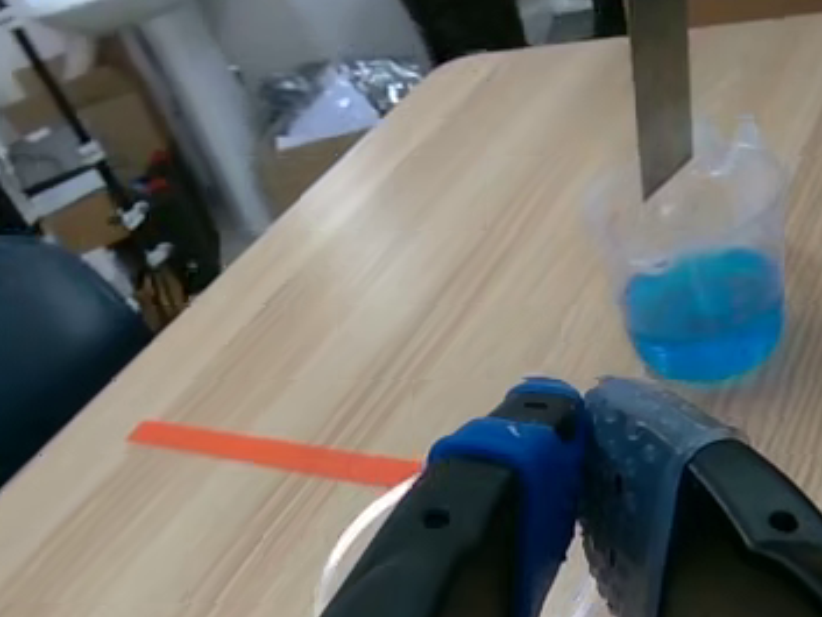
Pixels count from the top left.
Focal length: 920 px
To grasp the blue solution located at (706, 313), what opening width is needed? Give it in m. 0.072 meters
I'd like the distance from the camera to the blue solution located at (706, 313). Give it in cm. 40.9 centimeters
